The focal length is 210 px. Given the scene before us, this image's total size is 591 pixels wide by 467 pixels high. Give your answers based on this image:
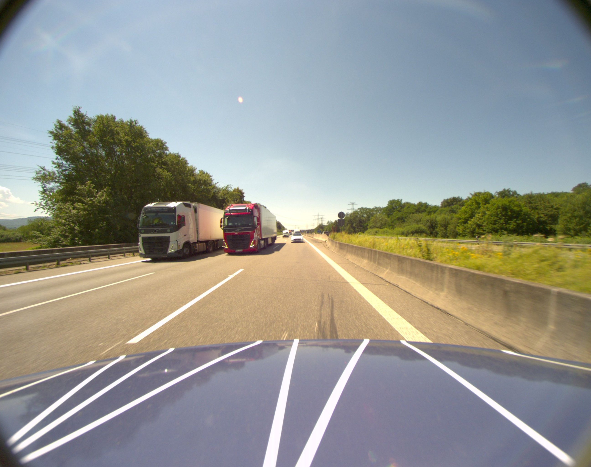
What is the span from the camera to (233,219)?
54.7ft

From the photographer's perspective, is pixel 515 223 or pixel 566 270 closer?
pixel 566 270

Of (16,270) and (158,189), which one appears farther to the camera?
(158,189)

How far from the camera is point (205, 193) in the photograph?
36009mm

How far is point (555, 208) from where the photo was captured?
38.2 m

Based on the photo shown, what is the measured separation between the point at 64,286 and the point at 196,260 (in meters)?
6.74

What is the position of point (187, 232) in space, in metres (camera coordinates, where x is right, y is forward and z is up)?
(-7.42, 14.09, 0.21)

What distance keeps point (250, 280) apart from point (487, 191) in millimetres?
58420

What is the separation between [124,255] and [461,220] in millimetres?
60866

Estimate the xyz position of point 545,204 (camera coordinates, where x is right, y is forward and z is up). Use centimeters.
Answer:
(4708, 3924, 588)

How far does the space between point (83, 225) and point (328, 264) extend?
862 inches

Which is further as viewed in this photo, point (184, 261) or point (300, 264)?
point (184, 261)

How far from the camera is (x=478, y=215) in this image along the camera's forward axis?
4346 centimetres

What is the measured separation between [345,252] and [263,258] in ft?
16.8

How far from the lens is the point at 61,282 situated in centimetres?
800

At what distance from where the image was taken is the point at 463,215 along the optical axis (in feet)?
160

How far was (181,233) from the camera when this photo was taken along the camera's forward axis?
1340 centimetres

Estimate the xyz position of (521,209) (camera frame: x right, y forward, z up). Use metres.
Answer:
(41.31, 38.12, 4.88)

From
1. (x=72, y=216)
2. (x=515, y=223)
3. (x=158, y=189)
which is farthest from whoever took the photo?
(x=515, y=223)

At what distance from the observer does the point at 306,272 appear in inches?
330

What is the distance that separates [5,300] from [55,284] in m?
2.12

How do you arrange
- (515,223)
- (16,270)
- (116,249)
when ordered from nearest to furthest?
(16,270), (116,249), (515,223)

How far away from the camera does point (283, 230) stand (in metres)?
77.9
